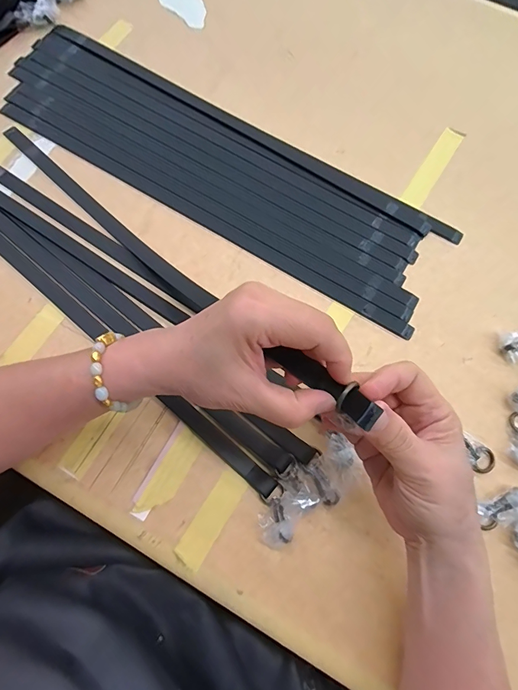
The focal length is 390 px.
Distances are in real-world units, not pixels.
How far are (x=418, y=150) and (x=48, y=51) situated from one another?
0.46 metres

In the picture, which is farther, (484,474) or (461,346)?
(461,346)

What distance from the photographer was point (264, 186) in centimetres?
42.6

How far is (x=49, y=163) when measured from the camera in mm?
423

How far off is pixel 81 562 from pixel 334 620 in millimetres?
275

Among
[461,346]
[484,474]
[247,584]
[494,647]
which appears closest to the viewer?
[494,647]

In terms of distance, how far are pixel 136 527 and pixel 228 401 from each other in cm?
16.1

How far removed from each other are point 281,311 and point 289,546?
209 mm

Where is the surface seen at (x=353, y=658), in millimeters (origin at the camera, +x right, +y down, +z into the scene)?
(71, 235, 290)

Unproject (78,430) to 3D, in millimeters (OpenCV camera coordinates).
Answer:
(-156, 74, 334)

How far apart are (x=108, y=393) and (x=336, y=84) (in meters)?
0.46

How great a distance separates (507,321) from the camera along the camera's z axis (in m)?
0.39

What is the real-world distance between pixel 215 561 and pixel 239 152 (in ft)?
1.35

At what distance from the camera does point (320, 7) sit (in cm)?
51.2

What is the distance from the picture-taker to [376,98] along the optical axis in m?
0.48

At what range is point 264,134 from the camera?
1.472 feet

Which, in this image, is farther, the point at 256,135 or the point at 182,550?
the point at 256,135

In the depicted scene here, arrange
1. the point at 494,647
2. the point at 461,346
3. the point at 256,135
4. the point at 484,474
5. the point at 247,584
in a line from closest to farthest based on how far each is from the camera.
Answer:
1. the point at 494,647
2. the point at 247,584
3. the point at 484,474
4. the point at 461,346
5. the point at 256,135

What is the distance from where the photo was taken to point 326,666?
0.953 ft

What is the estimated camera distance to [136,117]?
439 millimetres

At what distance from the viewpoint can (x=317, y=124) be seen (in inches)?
17.93

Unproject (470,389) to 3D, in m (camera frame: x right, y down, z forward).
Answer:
(0.202, 0.042, 0.369)

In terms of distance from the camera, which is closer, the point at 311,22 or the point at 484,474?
the point at 484,474
